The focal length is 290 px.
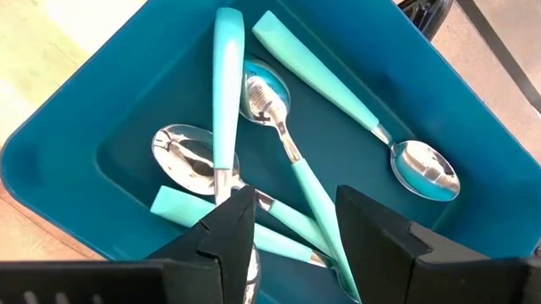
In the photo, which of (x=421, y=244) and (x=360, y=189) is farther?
(x=360, y=189)

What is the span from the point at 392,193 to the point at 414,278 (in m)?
0.18

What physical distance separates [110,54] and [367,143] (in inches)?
6.96

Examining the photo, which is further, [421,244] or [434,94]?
[434,94]

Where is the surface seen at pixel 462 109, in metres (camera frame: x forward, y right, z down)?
(0.183, 0.122, -0.027)

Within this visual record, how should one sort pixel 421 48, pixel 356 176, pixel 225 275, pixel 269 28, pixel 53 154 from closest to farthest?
pixel 225 275 → pixel 53 154 → pixel 421 48 → pixel 269 28 → pixel 356 176

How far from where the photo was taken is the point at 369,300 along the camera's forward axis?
81 mm

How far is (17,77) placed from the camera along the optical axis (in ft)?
0.57

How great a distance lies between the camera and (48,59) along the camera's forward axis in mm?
176

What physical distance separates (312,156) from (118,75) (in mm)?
133

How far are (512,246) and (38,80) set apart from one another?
321 millimetres

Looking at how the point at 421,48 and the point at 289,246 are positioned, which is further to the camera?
the point at 289,246

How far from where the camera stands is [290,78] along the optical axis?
207 mm

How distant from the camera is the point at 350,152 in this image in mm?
220

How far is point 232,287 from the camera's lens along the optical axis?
6.9 centimetres

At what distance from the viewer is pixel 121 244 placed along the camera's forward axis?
0.457 feet

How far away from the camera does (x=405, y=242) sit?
6.5 centimetres

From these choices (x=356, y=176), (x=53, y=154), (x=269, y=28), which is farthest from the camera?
(x=356, y=176)

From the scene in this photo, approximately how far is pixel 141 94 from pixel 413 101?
0.603 feet

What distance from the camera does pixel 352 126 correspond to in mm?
219

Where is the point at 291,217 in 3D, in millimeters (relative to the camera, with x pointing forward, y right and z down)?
(198, 15, 45)

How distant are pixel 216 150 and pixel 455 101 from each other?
151 millimetres

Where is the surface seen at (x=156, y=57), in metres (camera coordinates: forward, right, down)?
(0.170, -0.066, -0.055)
